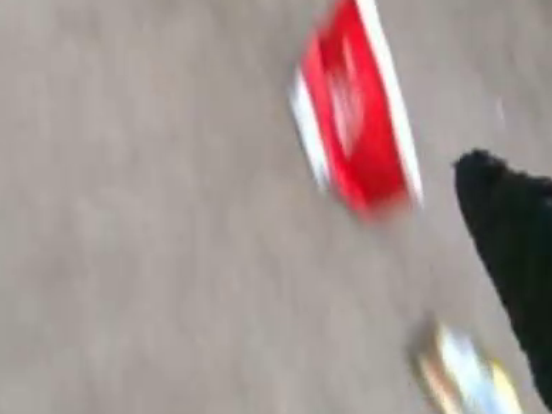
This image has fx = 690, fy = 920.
What is the depth value of pixel (266, 57) in centimeters? Round it. Answer: 66 centimetres
How far off is pixel (162, 202) from whoever took this picture in centimeters? Round it. Answer: 53 centimetres
What's the camera's distance to pixel (64, 281) in centimeters? Round it. Answer: 45 centimetres
